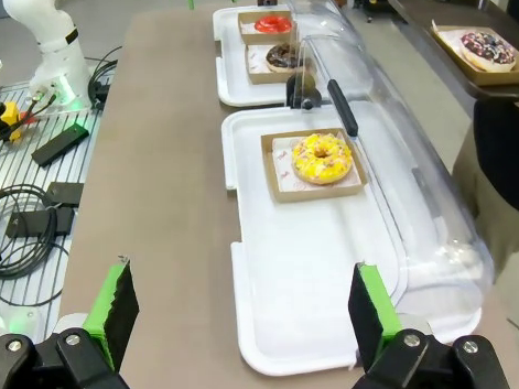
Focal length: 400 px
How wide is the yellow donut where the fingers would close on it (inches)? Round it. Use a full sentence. For the yellow donut, the width is 4 inches.
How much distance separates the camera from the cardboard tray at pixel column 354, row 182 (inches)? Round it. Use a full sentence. From where the picture was taken, the cardboard tray at pixel column 354, row 182 is about 23 inches away.
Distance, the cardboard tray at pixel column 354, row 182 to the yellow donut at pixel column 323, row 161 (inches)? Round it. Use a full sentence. A string stretched from the cardboard tray at pixel column 354, row 182 to the yellow donut at pixel column 323, row 161 would measure 2 inches.
